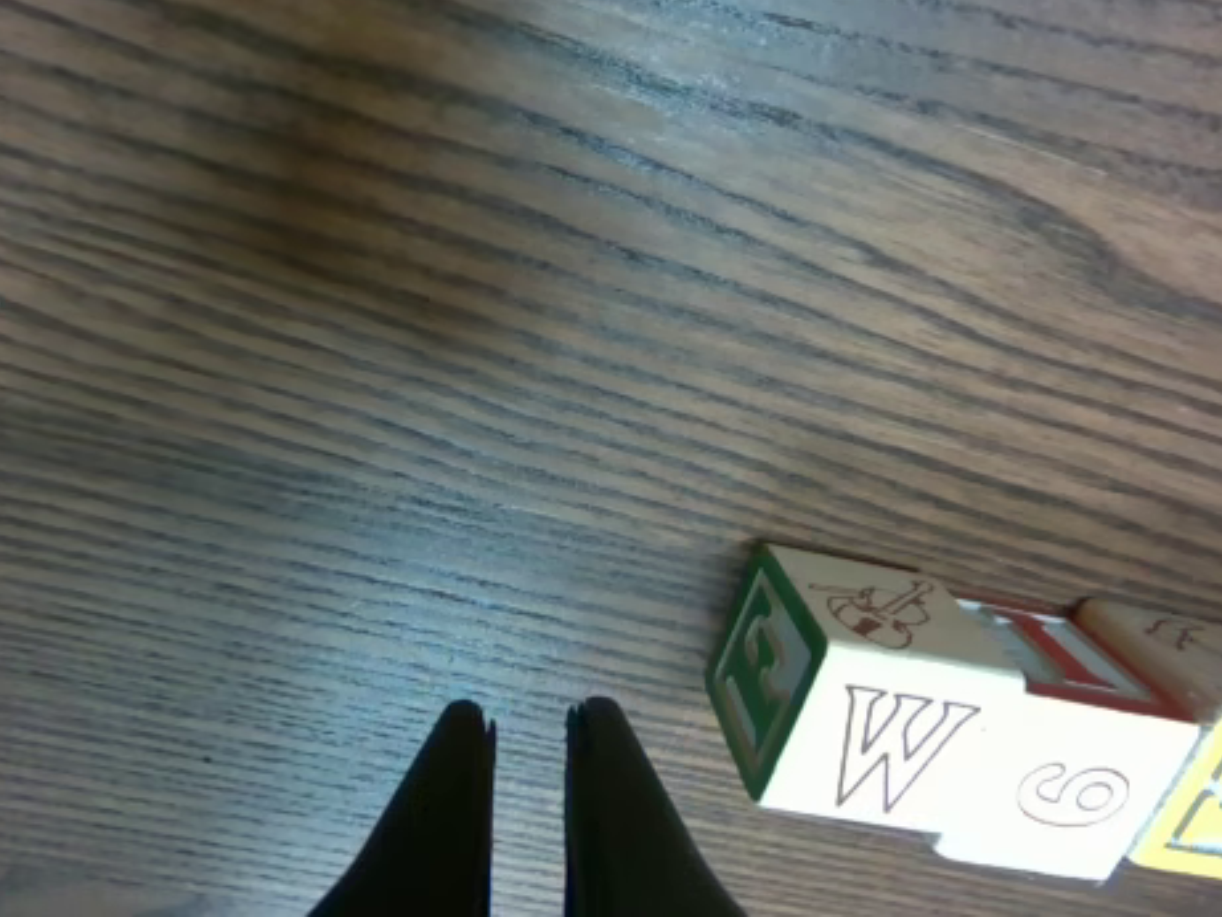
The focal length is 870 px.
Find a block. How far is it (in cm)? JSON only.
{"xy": [865, 682], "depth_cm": 11.5}
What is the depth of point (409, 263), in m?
0.121
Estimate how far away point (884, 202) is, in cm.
12.2
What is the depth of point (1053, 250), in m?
0.126
